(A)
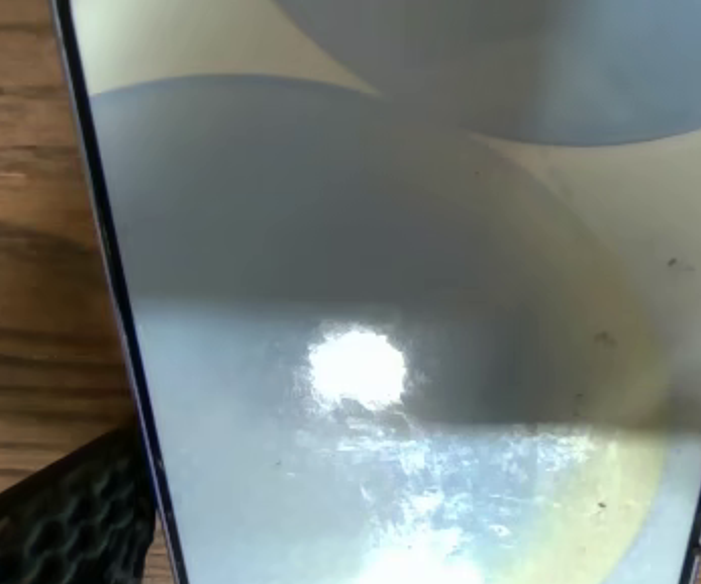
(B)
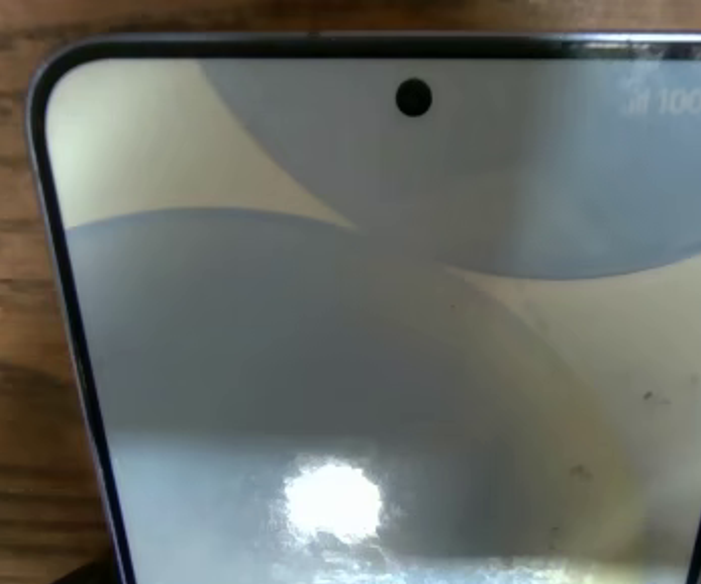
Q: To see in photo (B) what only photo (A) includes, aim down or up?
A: down
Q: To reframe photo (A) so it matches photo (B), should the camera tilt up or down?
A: up
